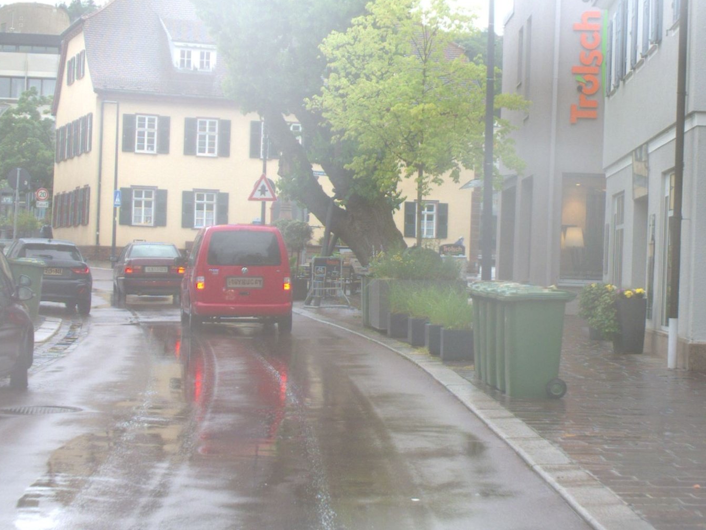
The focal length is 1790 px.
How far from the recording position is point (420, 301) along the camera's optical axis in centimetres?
2683

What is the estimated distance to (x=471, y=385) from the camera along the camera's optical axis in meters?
19.0

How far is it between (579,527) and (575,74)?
95.3 ft

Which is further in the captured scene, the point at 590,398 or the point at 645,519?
the point at 590,398

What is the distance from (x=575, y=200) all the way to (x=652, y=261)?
993cm

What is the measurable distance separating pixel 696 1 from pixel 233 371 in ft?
34.6

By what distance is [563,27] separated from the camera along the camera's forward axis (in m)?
38.2

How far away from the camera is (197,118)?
7610 centimetres

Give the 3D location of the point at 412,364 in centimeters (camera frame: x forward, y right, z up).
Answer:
(2297, 76, -126)

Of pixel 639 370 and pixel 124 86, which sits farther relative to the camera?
pixel 124 86

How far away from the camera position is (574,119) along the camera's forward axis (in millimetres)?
38212

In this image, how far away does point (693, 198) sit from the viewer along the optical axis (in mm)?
21712

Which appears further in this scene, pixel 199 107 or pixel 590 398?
pixel 199 107

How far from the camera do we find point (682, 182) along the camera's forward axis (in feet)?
81.5

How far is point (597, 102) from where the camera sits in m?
38.2

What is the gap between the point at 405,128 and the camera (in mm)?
30665

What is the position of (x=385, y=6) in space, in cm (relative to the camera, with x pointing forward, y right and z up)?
(3094, 56, 442)

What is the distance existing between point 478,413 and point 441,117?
47.1 feet

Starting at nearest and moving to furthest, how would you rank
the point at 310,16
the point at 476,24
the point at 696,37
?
the point at 696,37 < the point at 476,24 < the point at 310,16

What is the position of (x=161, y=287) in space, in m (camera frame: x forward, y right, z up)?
(40.86, -4.37, -0.52)

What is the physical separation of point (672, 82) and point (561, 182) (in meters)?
13.1

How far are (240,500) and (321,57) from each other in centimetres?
2754

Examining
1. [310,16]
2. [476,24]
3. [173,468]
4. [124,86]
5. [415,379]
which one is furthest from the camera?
[124,86]
